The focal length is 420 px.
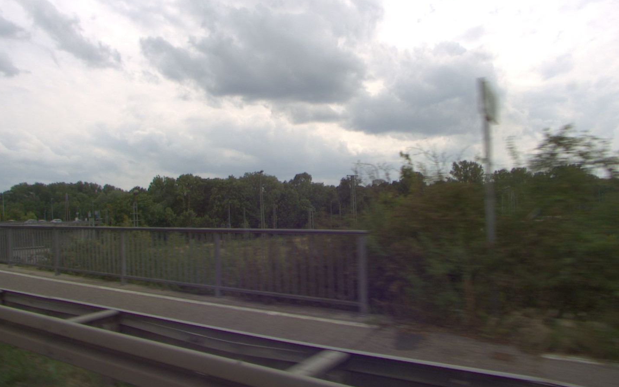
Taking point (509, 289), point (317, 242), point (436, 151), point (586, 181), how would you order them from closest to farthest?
point (509, 289) < point (586, 181) < point (317, 242) < point (436, 151)

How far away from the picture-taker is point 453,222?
506cm

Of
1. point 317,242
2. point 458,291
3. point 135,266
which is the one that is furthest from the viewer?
point 135,266

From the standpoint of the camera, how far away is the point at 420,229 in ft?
18.3

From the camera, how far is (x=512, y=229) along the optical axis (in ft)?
15.1

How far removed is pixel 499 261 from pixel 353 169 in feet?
22.4

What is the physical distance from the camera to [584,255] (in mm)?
4263

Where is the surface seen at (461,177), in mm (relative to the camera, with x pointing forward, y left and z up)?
(11212, -3985, 390)

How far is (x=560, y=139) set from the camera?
17.0 feet

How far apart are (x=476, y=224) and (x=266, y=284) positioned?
11.9 feet

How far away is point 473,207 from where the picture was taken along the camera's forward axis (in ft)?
17.2

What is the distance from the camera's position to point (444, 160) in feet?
34.3

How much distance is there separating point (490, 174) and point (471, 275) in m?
1.07

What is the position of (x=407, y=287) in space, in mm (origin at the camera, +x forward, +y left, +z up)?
(5236, -1217, -1123)

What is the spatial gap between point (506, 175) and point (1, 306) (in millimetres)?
5883

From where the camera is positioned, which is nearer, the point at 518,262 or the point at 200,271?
the point at 518,262

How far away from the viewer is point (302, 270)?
5.93 metres

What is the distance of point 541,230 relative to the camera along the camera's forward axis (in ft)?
15.3

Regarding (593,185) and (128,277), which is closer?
(593,185)

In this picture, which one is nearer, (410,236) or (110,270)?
(410,236)

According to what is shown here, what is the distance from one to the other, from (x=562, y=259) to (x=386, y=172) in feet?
18.9

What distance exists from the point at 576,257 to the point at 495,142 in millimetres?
1422

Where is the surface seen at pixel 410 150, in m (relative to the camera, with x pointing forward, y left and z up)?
(11.02, -2.59, 1.07)
